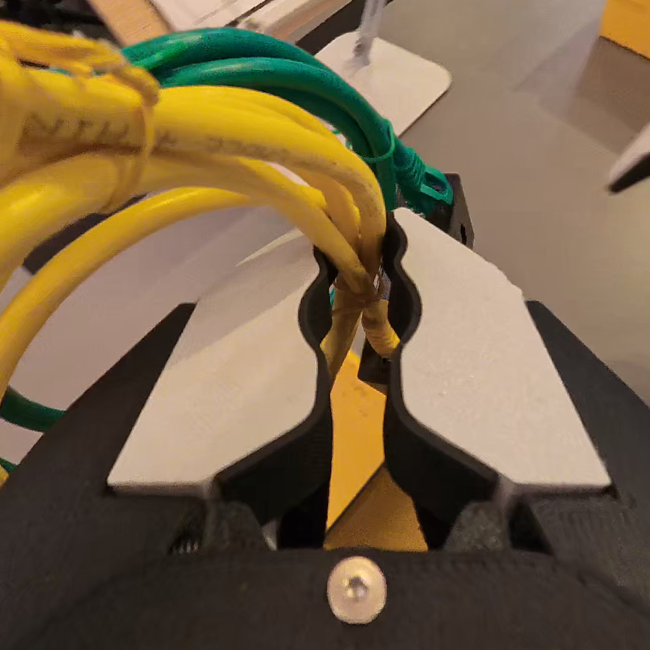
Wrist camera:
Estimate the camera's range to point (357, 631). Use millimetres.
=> approx. 51 millimetres
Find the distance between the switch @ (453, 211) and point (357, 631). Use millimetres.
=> approx. 140 millimetres
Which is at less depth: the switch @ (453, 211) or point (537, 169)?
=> the switch @ (453, 211)
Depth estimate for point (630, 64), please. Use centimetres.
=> approx. 46.2 centimetres
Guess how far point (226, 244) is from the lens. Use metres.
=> approx. 0.478 metres
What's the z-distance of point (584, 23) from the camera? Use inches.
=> approx. 19.5 inches
